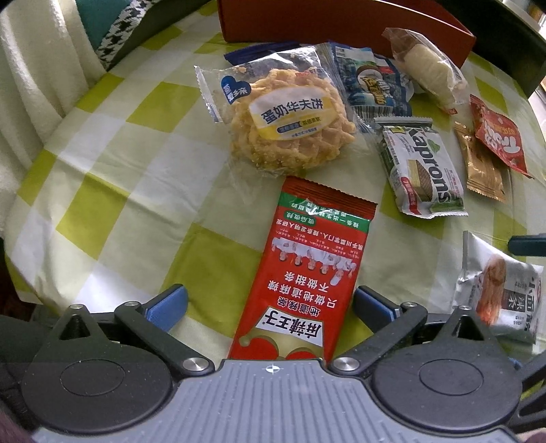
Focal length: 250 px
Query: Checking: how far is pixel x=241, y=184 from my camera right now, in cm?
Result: ~16.4 cm
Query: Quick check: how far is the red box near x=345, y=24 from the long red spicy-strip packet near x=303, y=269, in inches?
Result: ~9.6 in
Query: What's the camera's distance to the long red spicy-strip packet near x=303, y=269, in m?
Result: ~0.143 m
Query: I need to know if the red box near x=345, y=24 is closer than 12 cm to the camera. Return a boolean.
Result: false
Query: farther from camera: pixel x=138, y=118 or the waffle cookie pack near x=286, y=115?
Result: pixel x=138, y=118
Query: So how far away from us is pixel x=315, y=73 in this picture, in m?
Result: ~0.152 m
